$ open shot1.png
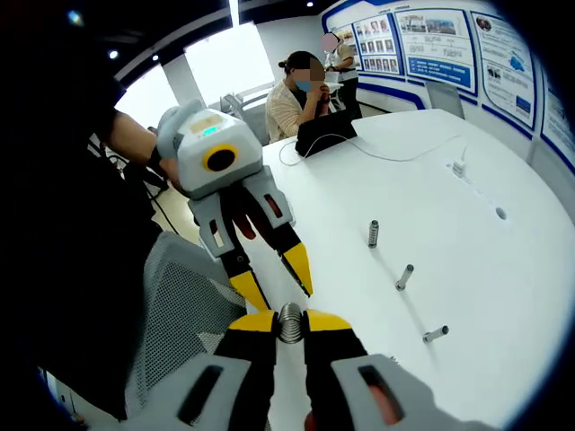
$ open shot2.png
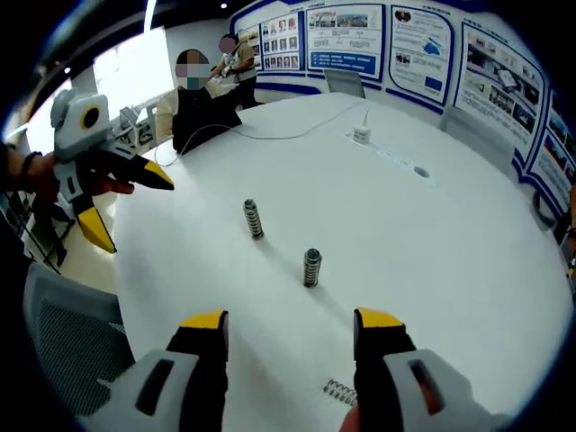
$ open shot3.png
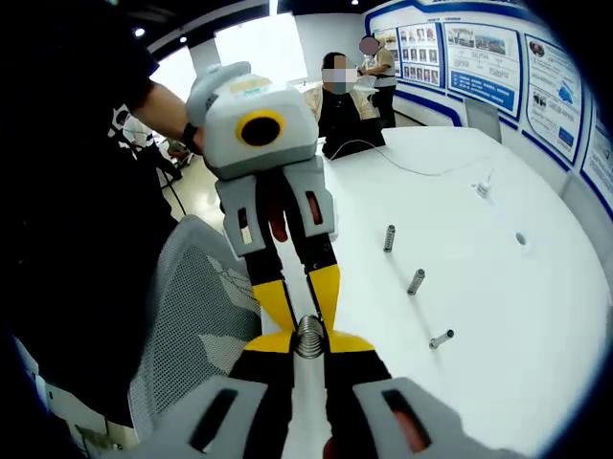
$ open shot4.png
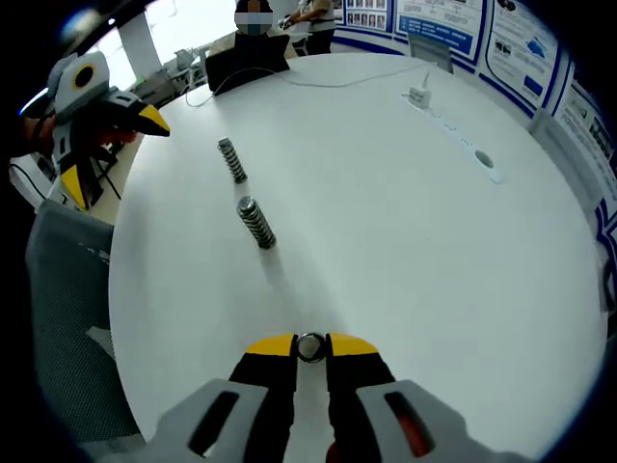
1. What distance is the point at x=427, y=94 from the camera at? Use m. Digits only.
0.259
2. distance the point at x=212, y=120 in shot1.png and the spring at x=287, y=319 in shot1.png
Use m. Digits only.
0.145
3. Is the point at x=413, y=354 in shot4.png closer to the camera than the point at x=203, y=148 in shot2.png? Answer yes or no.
yes
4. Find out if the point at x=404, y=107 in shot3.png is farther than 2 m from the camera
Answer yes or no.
yes
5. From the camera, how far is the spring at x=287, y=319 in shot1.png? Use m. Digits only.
0.101
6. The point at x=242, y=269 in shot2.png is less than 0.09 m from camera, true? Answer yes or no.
no
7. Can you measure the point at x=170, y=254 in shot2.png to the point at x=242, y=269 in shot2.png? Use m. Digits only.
0.114
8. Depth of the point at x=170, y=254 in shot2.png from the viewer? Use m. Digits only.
0.224
